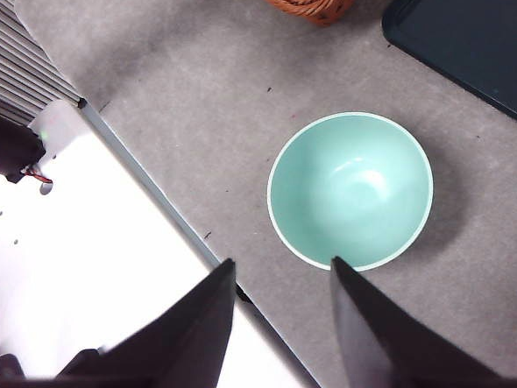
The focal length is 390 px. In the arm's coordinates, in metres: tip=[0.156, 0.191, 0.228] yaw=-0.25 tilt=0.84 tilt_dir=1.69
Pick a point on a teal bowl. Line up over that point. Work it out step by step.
Teal bowl: at (349, 193)
Where the gripper would land: (382, 315)
Error right in the picture: about -0.018 m
Error up in the picture: about 0.098 m
Picture right, in the arm's axes = (cos(yaw), sin(yaw)) = (cos(-0.25), sin(-0.25)) = (0.969, -0.247)
Picture up, in the arm's axes = (-sin(yaw), cos(yaw)) = (0.247, 0.969)
Move = error right * picture right + error up * picture up = -0.018 * (0.969, -0.247) + 0.098 * (0.247, 0.969) = (0.007, 0.099) m
Goal = tip + move = (0.156, 0.191) + (0.007, 0.099) = (0.163, 0.290) m
Length of the move = sqrt(0.007^2 + 0.099^2) = 0.099 m
Already lined up (within 0.02 m)? 0.099 >= 0.02, so no
